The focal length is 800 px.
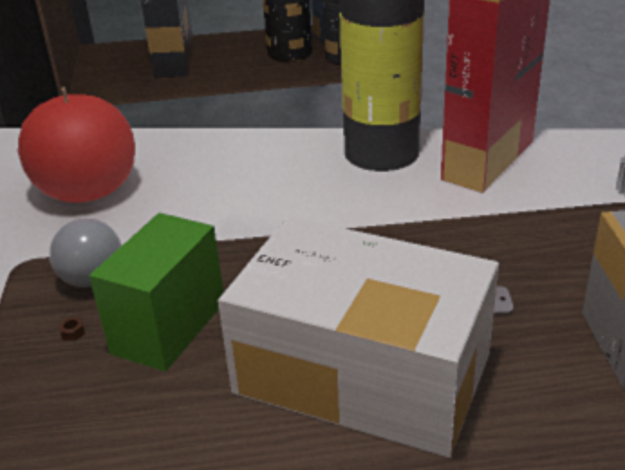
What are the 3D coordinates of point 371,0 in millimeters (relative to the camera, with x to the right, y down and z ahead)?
(40, -157, 535)

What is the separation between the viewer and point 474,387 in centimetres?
41.4

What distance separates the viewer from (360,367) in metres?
0.378

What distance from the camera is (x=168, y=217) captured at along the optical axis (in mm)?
470

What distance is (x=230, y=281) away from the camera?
20.09 inches

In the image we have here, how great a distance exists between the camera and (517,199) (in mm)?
571

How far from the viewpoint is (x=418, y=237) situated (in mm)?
538

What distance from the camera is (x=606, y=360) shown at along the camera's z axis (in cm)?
43.5

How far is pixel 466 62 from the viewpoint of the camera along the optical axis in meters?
0.532

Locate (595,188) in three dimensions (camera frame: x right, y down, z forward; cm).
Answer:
(20.8, -3.4, 57.8)

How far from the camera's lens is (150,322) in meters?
0.429

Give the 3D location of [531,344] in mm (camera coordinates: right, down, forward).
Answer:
(125, 62, 449)
